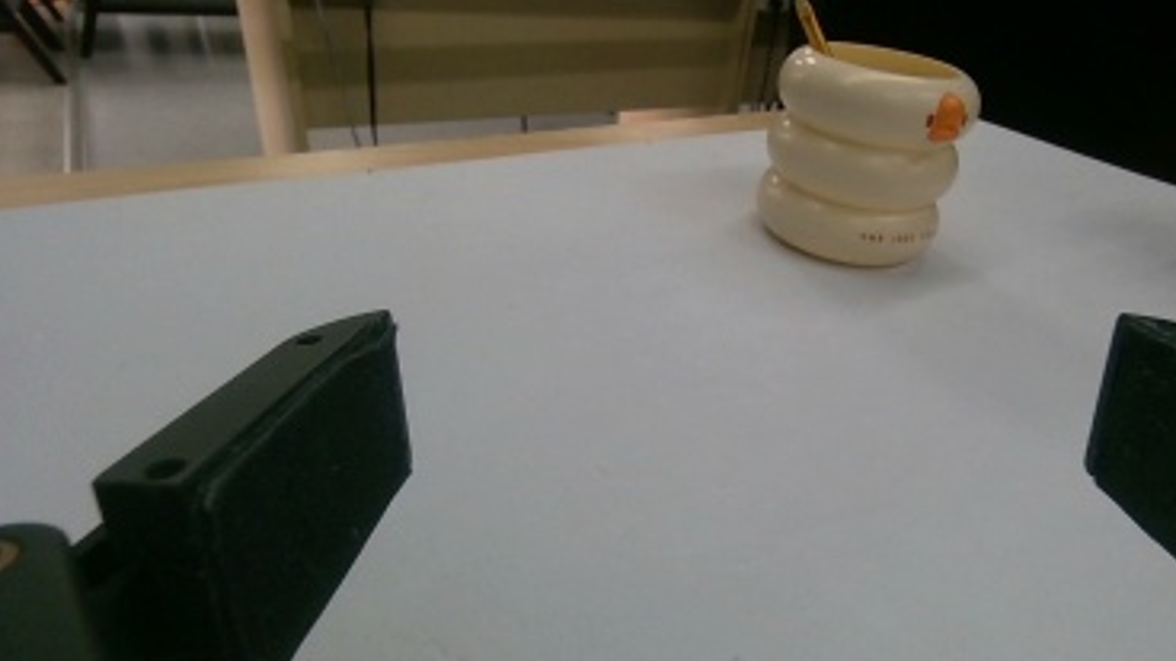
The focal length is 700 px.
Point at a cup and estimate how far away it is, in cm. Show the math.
Location: (867, 151)
Opposite edges: (780, 116), (954, 180)
Size in the image = √((954 − 780)² + (180 − 116)²) = 185 px
Real size ≈ 9.6 cm
Distance = focal length × real size ÷ size in the image = 700 × 9.6 ÷ 185 = 36.3 cm
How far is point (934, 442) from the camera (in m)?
0.256
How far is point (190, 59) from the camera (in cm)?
289.6
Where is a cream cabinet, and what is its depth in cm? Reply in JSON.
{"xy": [525, 33], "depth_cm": 158.7}
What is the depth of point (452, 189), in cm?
39.5
